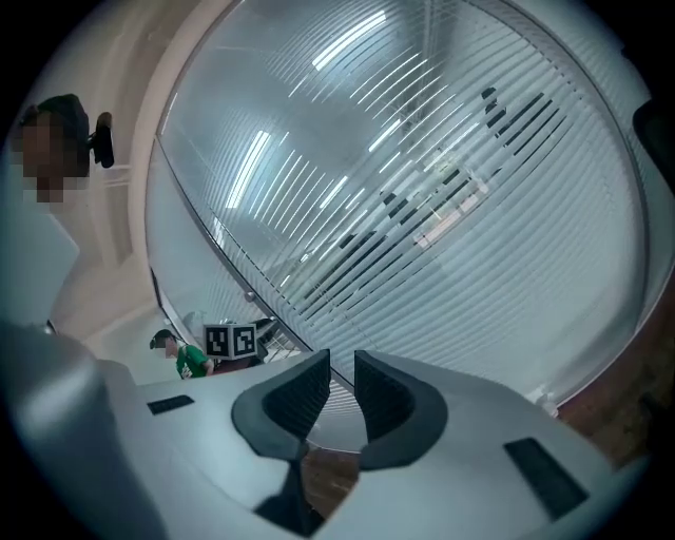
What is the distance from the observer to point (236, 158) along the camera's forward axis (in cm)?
30.9

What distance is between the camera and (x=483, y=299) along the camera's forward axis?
239 mm

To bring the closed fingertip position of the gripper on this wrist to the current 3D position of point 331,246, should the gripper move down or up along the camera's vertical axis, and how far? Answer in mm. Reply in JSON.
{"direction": "up", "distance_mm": 99}

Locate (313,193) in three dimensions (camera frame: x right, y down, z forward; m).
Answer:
(-0.050, -0.146, 0.284)

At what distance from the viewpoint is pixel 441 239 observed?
0.238m

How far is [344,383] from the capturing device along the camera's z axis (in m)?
0.418

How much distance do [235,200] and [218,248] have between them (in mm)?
157

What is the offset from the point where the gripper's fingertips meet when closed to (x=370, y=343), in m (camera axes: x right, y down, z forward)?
(0.079, 0.121, 0.248)

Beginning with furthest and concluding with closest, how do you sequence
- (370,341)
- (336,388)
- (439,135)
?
(336,388) > (370,341) > (439,135)

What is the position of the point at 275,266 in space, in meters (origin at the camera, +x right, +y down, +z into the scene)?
(-0.157, -0.009, 0.373)

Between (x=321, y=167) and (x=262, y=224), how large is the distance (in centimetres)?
18.9

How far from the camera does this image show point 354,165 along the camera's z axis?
0.244 meters

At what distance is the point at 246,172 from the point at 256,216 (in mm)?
114

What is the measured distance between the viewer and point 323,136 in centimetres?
24.1

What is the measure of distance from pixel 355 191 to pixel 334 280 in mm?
178

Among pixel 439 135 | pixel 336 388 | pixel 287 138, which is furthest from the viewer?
pixel 336 388

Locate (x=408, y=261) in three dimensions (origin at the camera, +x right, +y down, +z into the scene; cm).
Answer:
(12.1, -1.6, 26.9)

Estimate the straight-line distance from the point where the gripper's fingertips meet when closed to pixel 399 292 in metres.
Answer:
0.223

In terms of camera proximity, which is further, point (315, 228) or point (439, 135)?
point (315, 228)

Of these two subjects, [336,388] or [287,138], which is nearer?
[287,138]

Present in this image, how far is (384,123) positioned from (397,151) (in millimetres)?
54

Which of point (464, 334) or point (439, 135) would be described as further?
point (464, 334)

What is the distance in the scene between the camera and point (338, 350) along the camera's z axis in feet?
1.299

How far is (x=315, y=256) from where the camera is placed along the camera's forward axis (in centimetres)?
32.9

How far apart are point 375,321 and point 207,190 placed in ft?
1.969

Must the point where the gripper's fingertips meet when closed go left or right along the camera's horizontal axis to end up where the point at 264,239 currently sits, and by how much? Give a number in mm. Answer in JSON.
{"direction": "left", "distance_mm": 176}

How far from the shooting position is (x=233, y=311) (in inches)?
19.62
